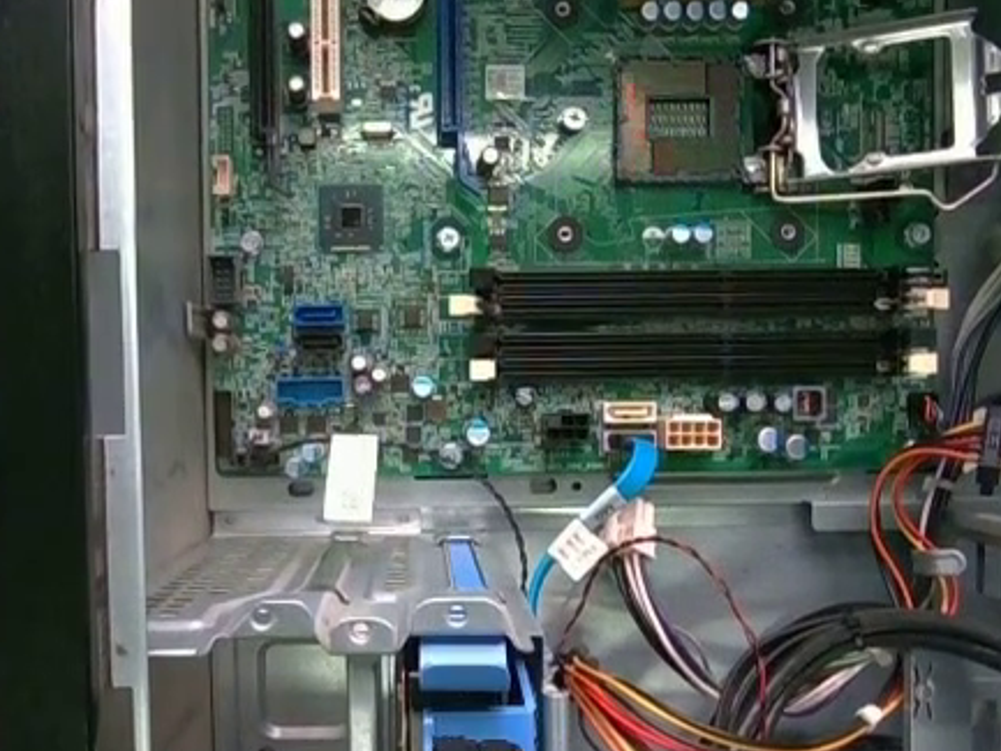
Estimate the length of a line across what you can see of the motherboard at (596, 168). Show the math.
Actual span: about 23.2 cm
Edges: (206, 168), (921, 168)
Span in the image = 921 - 206 = 715 px
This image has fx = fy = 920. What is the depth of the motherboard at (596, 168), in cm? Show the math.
Depth = focal length * actual span / span in the image = 920 * 23.2 / 715 = 29.9 cm
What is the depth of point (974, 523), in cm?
28.1
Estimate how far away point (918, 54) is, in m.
0.306
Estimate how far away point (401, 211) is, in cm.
31.0
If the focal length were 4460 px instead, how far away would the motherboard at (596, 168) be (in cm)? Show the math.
Depth = focal length * actual span / span in the image = 4460 * 23.2 / 715 = 144.7 cm
